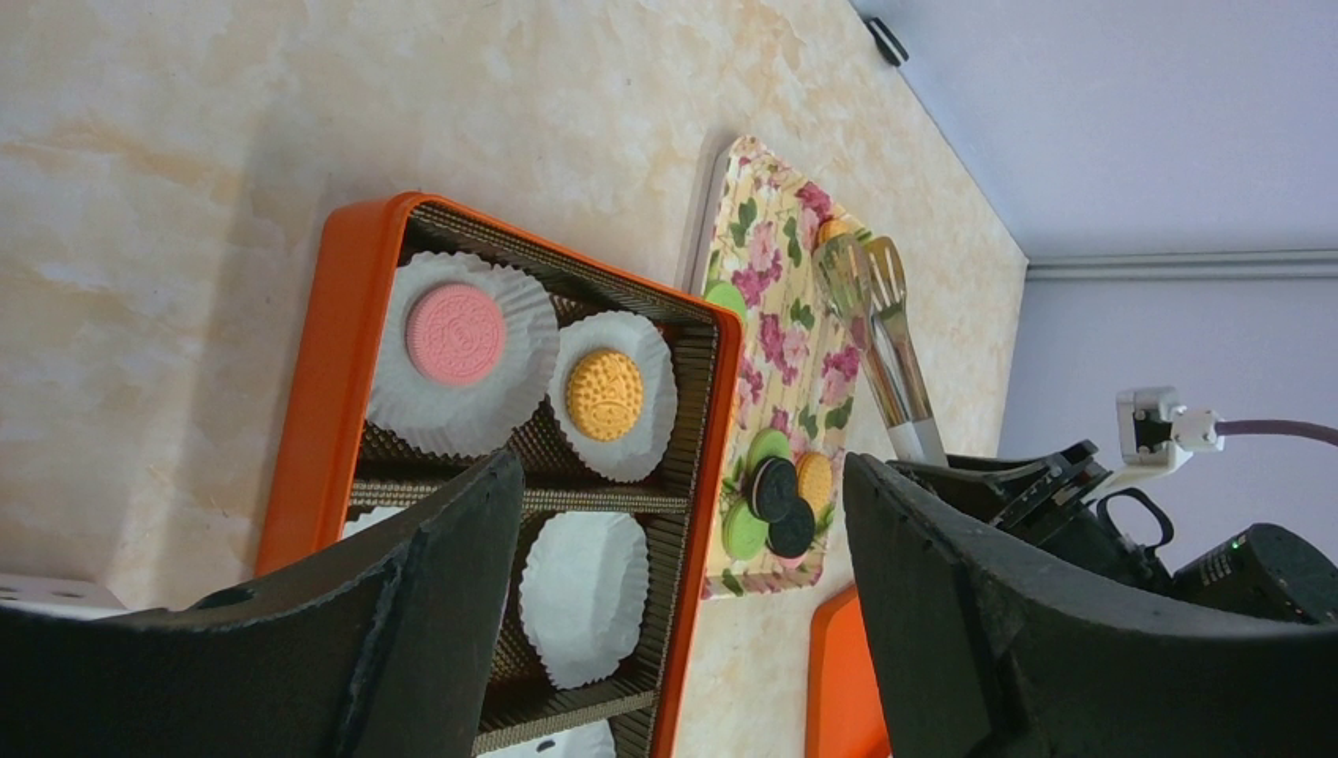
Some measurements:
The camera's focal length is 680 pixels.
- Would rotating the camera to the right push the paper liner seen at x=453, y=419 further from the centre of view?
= yes
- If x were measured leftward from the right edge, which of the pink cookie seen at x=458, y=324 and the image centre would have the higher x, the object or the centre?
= the object
